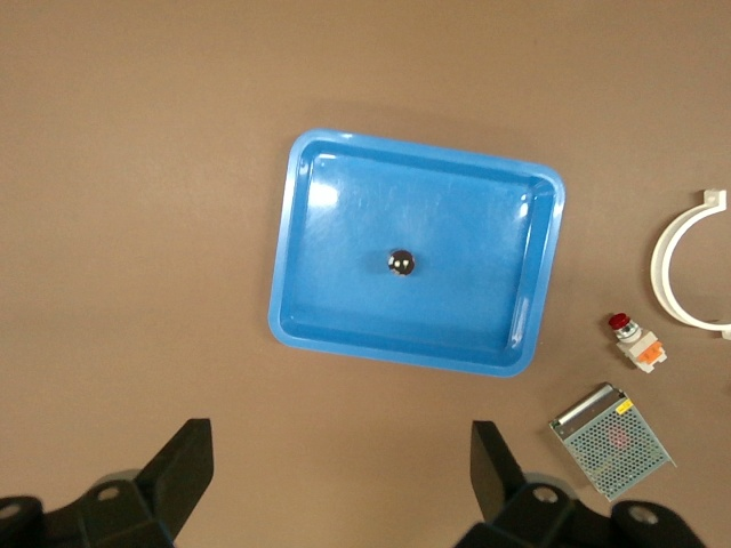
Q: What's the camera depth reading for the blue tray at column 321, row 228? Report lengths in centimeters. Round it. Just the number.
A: 56
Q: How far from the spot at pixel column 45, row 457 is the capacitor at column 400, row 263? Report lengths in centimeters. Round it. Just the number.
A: 54
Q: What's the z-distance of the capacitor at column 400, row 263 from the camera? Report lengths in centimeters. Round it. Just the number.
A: 52
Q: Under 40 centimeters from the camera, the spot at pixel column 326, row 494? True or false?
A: false
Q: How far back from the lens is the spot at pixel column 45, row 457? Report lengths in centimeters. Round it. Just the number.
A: 59
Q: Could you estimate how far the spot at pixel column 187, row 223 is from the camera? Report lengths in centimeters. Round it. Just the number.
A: 55
